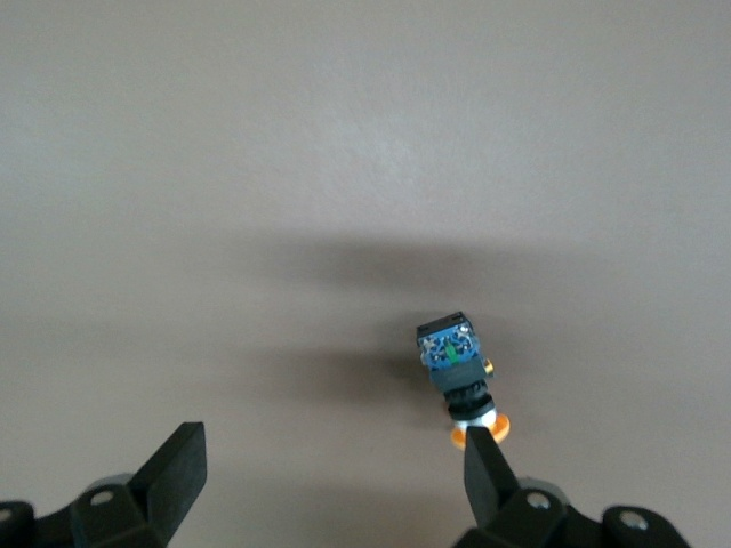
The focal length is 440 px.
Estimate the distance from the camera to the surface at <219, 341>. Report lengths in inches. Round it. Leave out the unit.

12

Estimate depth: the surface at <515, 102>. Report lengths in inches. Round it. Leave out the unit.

10

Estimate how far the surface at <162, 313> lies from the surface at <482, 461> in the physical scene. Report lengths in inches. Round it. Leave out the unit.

10

